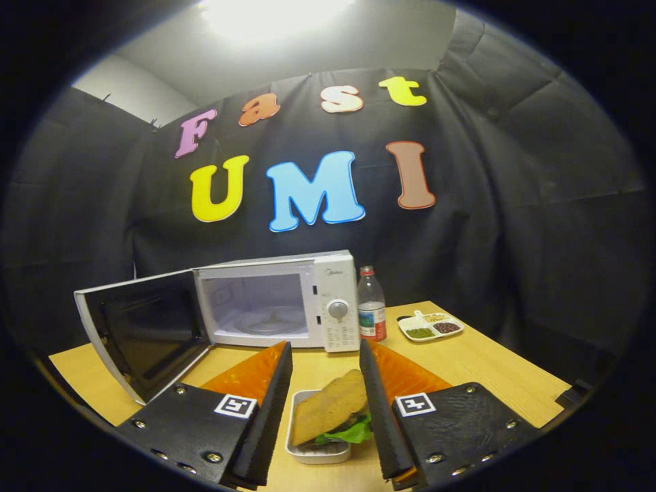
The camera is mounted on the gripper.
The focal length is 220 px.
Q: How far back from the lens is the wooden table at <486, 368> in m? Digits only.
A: 0.254
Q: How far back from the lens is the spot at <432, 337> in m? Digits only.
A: 0.421
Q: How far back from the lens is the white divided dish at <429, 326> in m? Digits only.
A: 0.476
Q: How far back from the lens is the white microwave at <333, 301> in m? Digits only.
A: 0.425
